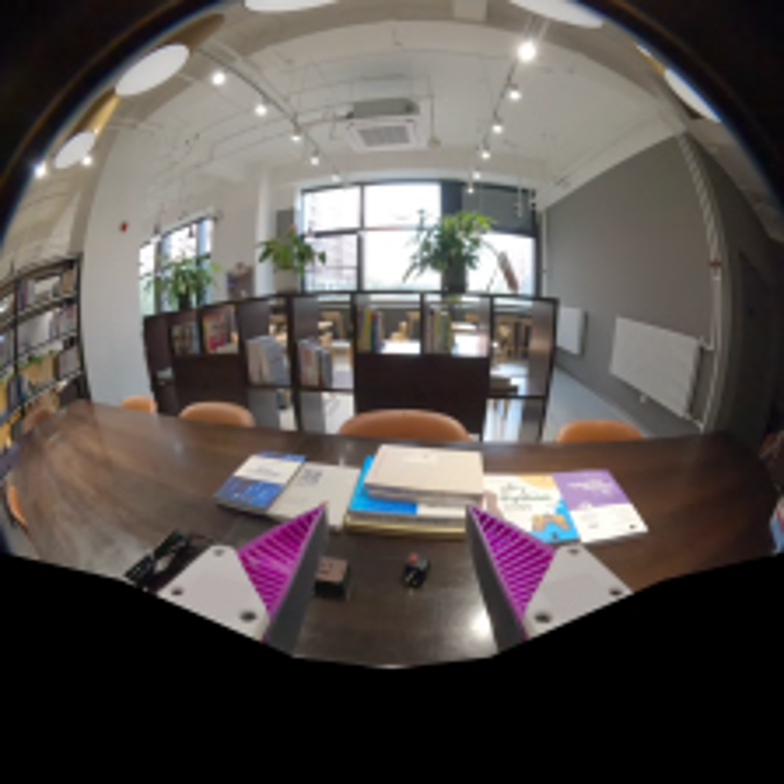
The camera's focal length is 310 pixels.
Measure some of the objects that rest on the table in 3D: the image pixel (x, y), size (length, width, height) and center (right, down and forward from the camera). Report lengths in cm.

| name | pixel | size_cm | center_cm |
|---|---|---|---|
| small black red object | [414, 568] | [4.7, 2.6, 3.9] | [4.0, 30.1, 44.6] |

